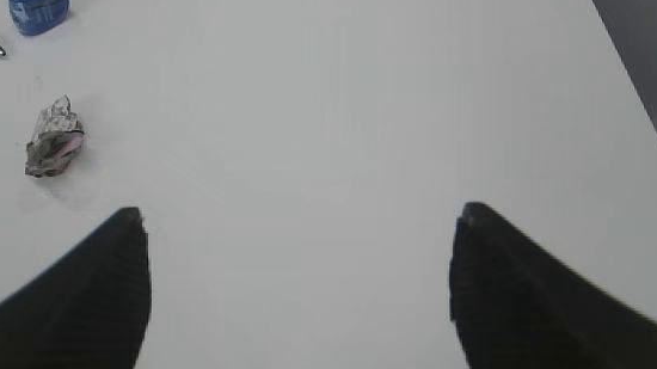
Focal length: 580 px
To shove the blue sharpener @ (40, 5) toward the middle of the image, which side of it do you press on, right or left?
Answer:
left
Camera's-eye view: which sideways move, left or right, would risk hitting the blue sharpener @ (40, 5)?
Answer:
left
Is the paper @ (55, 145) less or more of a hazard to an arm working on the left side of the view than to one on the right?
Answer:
more
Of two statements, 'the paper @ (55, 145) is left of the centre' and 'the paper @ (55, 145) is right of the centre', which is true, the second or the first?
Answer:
the first
